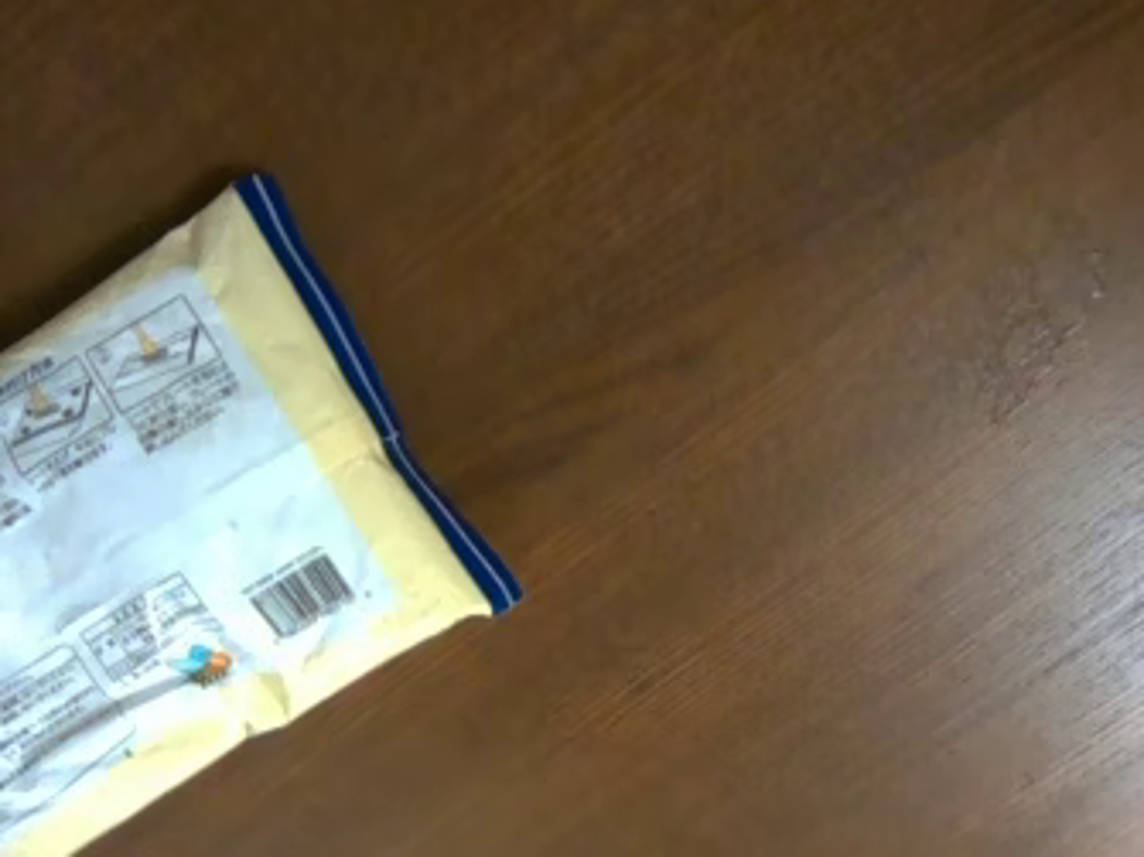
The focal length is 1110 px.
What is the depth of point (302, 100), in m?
0.311
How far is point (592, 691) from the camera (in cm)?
35.2
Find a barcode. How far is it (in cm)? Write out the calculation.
Pixel: (305, 592)
Endpoints: (264, 618), (337, 574)
Span in the image = √((337 - 264)² + (618 - 574)²) = 85 px
Real span ≈ 2.4 cm
Depth = focal length · real span / span in the image = 1110 · 2.4 / 85 = 31.3 cm
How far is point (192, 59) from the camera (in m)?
0.306
